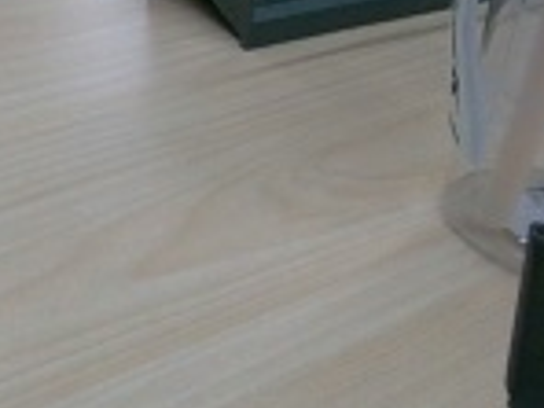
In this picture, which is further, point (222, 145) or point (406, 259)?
point (222, 145)

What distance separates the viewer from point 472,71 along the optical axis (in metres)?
0.233

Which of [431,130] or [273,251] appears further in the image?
[431,130]

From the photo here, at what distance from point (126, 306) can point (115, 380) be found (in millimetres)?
28

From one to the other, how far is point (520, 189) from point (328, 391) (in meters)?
0.082

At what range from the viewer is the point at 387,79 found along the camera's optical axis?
35.9 cm

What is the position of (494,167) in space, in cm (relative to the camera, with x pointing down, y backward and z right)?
(-1.1, -24.1, 6.2)

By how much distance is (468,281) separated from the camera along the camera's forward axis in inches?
9.65

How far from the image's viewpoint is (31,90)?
31.8 centimetres

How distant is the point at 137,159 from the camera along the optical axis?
11.07 inches

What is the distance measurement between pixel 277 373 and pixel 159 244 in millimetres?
61

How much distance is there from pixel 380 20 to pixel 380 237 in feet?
0.619

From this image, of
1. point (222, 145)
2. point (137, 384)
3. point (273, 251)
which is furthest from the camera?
point (222, 145)

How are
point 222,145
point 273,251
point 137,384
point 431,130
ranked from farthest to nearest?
point 431,130
point 222,145
point 273,251
point 137,384

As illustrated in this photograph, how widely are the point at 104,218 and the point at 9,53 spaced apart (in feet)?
0.456

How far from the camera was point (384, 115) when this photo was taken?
330 mm

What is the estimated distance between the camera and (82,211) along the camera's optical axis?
25.2 centimetres

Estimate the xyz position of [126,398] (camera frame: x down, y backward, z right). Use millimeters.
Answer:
(47, -189, -35)

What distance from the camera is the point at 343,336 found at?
0.714ft

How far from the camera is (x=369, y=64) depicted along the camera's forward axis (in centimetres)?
37.3

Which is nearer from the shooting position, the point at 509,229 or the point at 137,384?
the point at 137,384

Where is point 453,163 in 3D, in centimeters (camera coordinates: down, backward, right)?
(-1.5, -30.3, 6.4)

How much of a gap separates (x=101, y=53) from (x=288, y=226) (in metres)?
0.149
